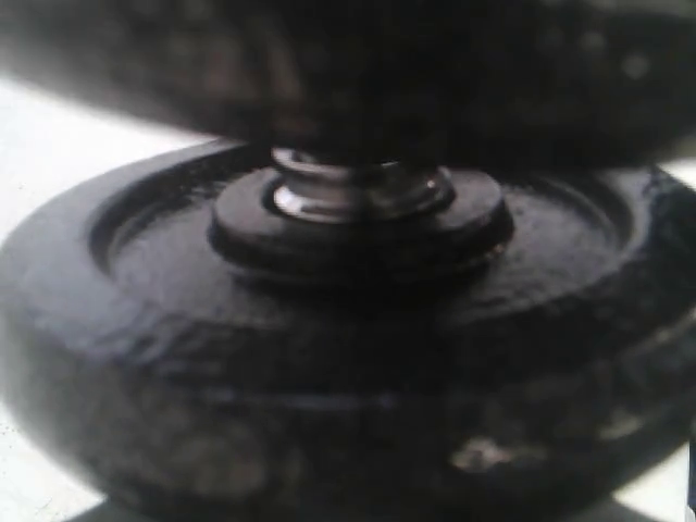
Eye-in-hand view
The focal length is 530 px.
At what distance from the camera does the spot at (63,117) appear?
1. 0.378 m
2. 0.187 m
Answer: 2
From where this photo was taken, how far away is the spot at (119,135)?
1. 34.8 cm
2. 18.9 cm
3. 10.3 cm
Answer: 2
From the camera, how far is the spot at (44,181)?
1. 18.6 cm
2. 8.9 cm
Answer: 1
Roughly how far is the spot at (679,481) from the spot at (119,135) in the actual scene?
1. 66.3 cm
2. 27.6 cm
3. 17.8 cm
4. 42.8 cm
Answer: 2
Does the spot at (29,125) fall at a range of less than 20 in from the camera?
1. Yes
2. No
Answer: 1
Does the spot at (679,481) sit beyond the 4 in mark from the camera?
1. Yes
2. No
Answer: 1
